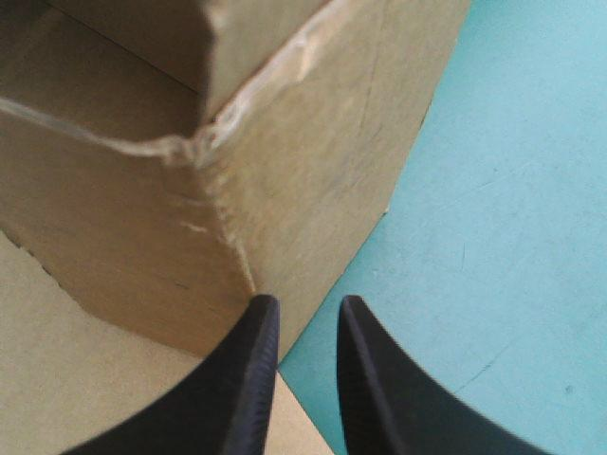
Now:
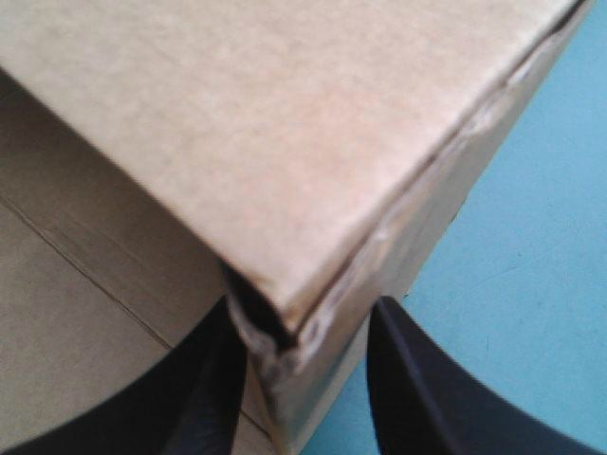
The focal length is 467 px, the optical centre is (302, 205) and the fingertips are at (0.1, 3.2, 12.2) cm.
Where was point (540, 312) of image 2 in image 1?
[515, 223]
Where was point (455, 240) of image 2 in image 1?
[432, 157]
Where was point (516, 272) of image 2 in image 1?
[493, 186]
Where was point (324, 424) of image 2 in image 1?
[309, 330]
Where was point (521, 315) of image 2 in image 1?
[496, 226]
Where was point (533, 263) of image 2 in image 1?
[509, 176]
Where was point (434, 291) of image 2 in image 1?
[412, 208]
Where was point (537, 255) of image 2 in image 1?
[513, 169]
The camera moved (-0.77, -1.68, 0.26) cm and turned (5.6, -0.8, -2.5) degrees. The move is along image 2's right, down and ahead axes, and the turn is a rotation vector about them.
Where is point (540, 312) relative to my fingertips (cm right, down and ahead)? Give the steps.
In image 1: (515, 223)
Lens distortion: small
With the camera's turn undone = (515, 223) rotated by (-5.6, 0.8, 2.5) degrees = (523, 279)
Parallax in y = 279 - 312 = -33 px
Pixels from centre = 279 - 205 = 74 px
Depth = (focal length × move down - pixels from centre × move ahead) / parallax = (467 × (-1.68) - 74 × 0.26) / (-33) = (-784.56 - 19.24) / (-33) = -803.8 / (-33) = 24.4 cm
Right of the camera ≈ 12.3 cm
Down from the camera ≈ 5.5 cm
Offset = (right, down, depth) - fingertips = (12.3, 5.5, 24.4) - (0.1, 3.2, 12.2) = (12.2, 2.3, 12.2) cm
Between the fingers? no
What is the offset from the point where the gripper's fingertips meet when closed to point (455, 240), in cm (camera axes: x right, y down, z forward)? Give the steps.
In image 1: (432, 157)
Lens distortion: small
With the camera's turn undone = (432, 157) rotated by (-5.6, 0.8, 2.5) degrees = (439, 209)
Parallax in y = 209 - 240 = -31 px
Pixels from centre = 209 - 205 = 4 px
Depth = (focal length × move down - pixels from centre × move ahead) / parallax = (467 × (-1.68) - 4 × 0.26) / (-31) = (-784.56 - 1.04) / (-31) = -785.6 / (-31) = 25.3 cm
Right of the camera = (x - centre x) × depth / focal length = (455 - 302) × 25.3 / 467 = 8.3 cm
Down from the camera = (y - centre y) × depth / focal length = (240 - 205) × 25.3 / 467 = 1.9 cm
Offset = (right, down, depth) - fingertips = (8.3, 1.9, 25.3) - (0.1, 3.2, 12.2) = (8.2, -1.3, 13.1) cm
Between the fingers? no
